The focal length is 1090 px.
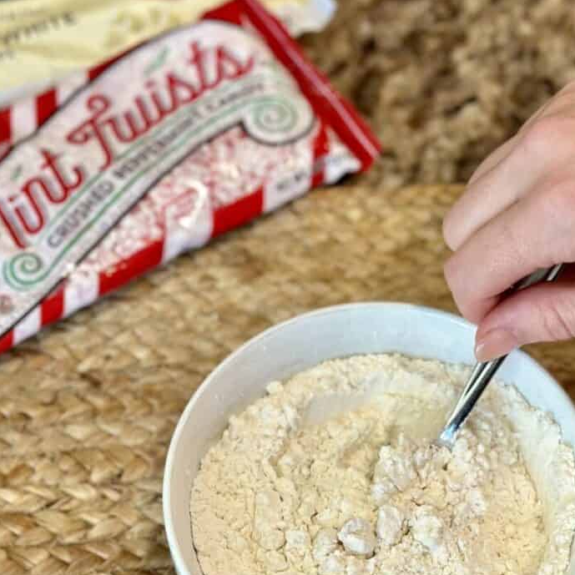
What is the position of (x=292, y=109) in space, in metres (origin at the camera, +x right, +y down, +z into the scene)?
(0.00, -0.13, 0.83)

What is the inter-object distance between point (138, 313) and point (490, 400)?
0.26 m

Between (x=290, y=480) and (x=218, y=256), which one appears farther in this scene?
(x=218, y=256)

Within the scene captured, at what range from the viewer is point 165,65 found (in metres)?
0.84

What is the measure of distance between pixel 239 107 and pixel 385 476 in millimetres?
354

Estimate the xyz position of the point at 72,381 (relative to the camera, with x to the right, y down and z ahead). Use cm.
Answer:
(-14, 6, 72)

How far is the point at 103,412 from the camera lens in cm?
70

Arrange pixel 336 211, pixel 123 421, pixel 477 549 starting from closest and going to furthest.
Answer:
1. pixel 477 549
2. pixel 123 421
3. pixel 336 211

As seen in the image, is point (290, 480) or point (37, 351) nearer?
point (290, 480)

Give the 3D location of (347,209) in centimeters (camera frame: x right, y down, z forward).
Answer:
(5, -6, 82)

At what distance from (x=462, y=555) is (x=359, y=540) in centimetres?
5

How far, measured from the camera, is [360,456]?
0.60 metres

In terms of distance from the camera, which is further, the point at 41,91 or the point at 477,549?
the point at 41,91

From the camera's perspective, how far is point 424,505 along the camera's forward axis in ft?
1.86

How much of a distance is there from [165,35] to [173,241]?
0.18m

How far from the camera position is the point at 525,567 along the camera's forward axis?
55 centimetres

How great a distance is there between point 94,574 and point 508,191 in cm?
32

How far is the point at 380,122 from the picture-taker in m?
0.88

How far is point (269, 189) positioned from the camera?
0.81 metres

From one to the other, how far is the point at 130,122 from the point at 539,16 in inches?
14.3

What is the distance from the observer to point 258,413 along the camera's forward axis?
2.04 ft

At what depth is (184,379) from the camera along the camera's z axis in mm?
718

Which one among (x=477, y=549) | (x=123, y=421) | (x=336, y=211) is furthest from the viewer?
(x=336, y=211)
